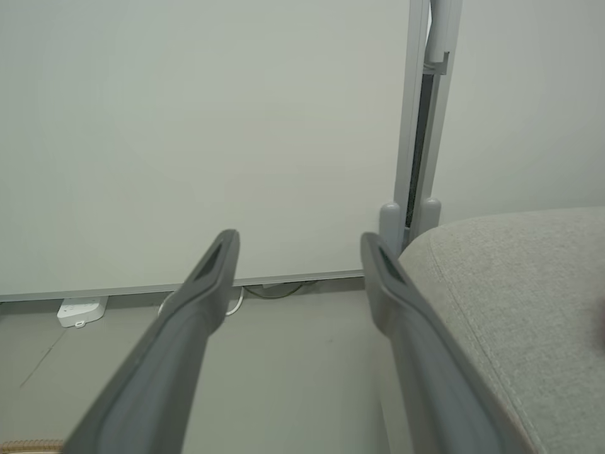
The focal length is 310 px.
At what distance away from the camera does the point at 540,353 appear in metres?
0.191

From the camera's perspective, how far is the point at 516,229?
1.002ft

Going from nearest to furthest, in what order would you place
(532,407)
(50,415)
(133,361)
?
(133,361), (532,407), (50,415)

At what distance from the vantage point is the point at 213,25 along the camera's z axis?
43.9 cm

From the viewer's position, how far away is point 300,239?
637 mm

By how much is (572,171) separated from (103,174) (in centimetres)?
89.2

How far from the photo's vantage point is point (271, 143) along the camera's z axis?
0.532 meters

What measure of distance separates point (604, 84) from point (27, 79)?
0.956 meters

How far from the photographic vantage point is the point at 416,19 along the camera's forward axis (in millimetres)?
448

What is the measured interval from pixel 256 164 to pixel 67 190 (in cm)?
35.4

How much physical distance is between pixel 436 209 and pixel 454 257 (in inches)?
13.84

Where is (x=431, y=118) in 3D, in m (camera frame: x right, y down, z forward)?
(0.222, -0.188, 0.528)

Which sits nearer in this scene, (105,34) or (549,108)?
(105,34)

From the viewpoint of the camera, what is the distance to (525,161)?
57.6 centimetres

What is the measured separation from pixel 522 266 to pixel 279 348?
476 millimetres

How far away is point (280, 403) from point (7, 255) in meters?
0.640

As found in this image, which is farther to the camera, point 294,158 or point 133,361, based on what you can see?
point 294,158

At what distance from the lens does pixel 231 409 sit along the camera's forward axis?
51.5cm

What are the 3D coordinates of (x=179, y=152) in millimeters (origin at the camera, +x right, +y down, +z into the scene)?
(-214, -129, 533)

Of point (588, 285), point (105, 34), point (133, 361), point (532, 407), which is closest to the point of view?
point (133, 361)

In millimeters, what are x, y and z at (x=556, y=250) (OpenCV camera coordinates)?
(222, 20, 263)

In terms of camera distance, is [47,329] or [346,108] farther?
[47,329]

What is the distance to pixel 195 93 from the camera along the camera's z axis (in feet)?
1.591
